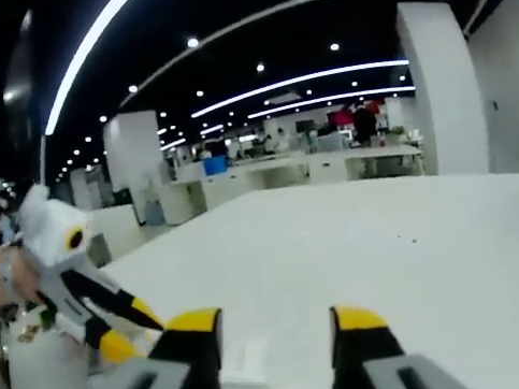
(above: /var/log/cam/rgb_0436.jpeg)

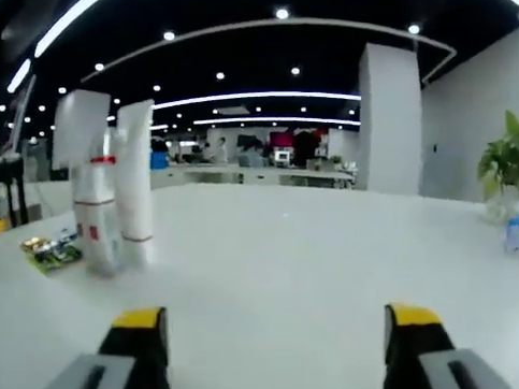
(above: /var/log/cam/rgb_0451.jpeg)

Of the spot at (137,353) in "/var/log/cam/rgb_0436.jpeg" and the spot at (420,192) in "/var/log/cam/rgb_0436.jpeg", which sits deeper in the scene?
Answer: The spot at (420,192) in "/var/log/cam/rgb_0436.jpeg" is further away.
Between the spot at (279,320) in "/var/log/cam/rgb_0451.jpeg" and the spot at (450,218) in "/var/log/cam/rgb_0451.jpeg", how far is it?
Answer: Roughly 65.3 centimeters in a straight line.
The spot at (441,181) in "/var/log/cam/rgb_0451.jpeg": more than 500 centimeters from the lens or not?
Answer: No.
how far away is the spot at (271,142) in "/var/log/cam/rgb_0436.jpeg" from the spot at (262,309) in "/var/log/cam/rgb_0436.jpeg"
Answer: The distance is about 468.1 centimeters.
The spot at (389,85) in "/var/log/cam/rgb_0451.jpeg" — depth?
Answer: Its depth is about 206.7 centimeters.
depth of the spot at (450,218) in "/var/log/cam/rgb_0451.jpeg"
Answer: Roughly 49.5 centimeters.
